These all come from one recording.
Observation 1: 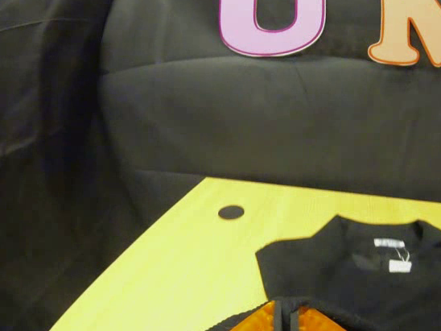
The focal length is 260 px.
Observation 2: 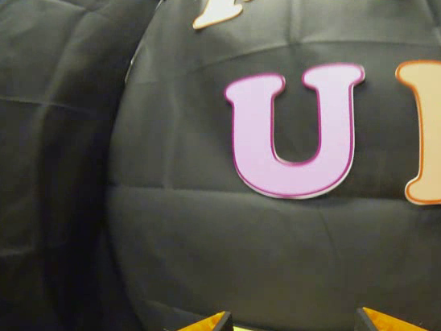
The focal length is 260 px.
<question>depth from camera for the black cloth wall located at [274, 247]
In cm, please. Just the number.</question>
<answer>44.6</answer>
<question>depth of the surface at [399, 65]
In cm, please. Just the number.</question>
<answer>37.0</answer>
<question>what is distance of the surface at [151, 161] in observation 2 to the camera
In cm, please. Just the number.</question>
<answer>65.7</answer>
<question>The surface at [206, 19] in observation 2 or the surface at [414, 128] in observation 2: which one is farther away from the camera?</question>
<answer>surface at [206, 19] in observation 2</answer>
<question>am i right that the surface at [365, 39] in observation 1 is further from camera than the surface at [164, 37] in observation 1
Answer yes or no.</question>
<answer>No</answer>
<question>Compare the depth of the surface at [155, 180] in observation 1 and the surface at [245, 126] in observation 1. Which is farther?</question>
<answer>surface at [155, 180] in observation 1</answer>
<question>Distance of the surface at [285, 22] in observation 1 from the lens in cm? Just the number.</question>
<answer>48.2</answer>
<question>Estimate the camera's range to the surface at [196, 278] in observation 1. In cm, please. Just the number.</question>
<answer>32.9</answer>
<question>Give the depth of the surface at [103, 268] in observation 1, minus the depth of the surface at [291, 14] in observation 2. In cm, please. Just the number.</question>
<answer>18.5</answer>
